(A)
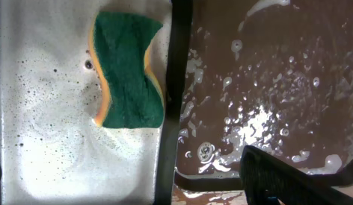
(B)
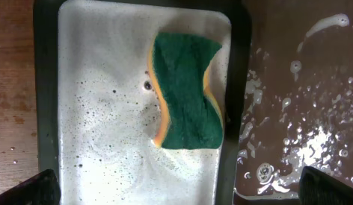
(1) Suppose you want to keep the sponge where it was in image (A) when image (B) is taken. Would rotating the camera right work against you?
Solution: No.
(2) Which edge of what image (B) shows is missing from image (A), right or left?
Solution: Left.
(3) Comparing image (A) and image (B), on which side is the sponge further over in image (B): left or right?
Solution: Right.
